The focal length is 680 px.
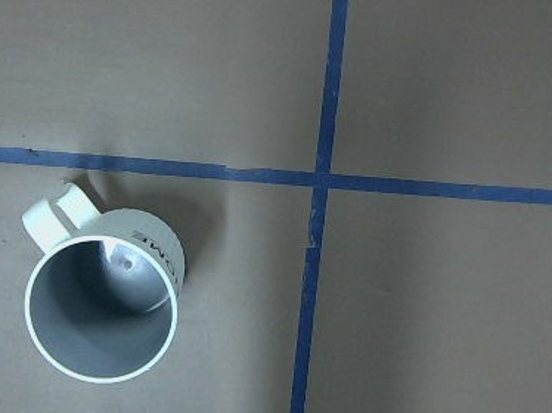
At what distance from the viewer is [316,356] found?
479mm

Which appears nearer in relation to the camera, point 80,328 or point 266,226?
point 80,328

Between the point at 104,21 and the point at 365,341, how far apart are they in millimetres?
277

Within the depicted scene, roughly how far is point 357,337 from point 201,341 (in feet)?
0.354

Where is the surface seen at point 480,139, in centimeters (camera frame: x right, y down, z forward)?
(13.4, -4.4, 45.8)

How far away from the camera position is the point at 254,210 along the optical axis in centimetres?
45.8

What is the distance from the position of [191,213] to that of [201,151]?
0.042 meters

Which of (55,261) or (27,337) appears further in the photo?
(27,337)

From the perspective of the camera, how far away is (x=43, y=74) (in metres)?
0.434

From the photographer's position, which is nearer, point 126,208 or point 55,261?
point 55,261

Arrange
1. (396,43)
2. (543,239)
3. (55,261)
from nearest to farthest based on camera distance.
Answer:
(55,261)
(396,43)
(543,239)

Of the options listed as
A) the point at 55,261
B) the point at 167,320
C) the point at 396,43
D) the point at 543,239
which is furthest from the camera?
the point at 543,239

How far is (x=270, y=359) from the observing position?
0.478m

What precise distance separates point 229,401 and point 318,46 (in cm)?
25.1

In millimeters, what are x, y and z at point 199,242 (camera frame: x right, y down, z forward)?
(-51, 24, 461)

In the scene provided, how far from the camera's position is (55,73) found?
0.434 metres

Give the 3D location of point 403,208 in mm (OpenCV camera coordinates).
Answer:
(85, 1, 464)

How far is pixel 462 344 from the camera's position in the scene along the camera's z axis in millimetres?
484

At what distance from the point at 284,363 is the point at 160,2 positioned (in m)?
0.257

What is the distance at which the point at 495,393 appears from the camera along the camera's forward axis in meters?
0.492

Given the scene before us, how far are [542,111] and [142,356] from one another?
0.298m

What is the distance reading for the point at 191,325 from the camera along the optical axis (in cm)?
47.1

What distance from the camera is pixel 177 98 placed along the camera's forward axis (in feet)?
1.449
